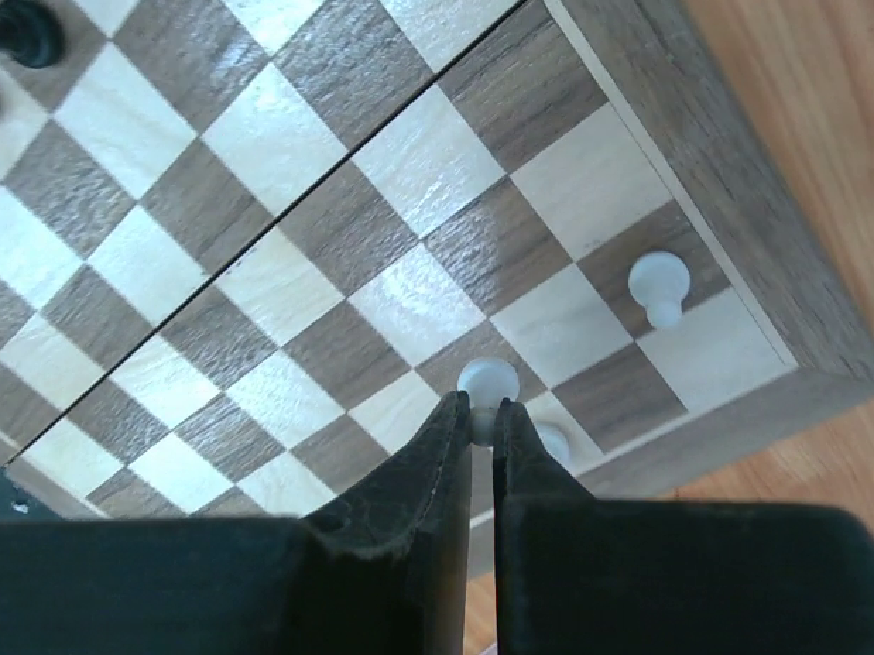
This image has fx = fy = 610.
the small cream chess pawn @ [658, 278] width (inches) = 0.6
